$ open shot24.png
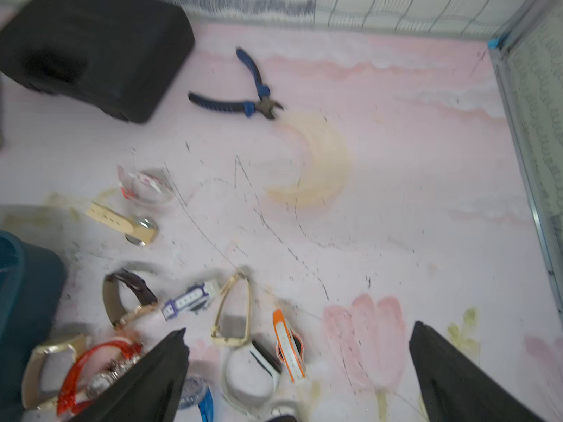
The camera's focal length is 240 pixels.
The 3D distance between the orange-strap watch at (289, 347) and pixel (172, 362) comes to 8 in.
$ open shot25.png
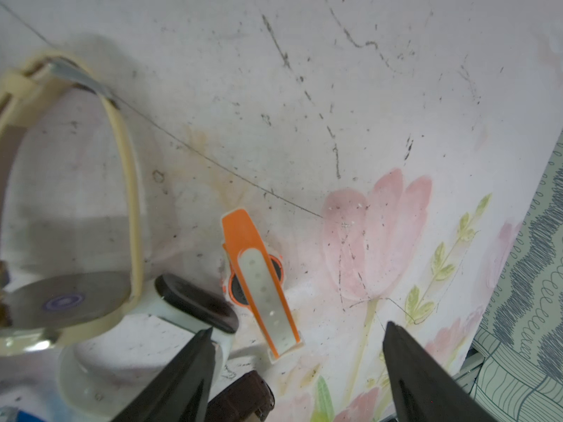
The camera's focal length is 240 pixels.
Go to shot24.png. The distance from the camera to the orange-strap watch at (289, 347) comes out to 10 in.
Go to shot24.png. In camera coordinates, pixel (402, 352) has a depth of 11 in.
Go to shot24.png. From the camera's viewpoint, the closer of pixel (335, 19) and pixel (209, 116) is pixel (209, 116).
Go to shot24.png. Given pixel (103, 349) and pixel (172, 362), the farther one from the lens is pixel (103, 349).
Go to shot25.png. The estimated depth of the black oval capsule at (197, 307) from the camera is 4 in.
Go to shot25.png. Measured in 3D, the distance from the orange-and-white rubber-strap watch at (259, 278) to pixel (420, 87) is 6 in.
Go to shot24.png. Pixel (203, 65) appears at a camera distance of 17 in.
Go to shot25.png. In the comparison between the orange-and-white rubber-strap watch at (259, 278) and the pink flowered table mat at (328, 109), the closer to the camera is the orange-and-white rubber-strap watch.
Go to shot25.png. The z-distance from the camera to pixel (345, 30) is 4 in.
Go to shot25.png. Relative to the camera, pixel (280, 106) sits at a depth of 4 in.
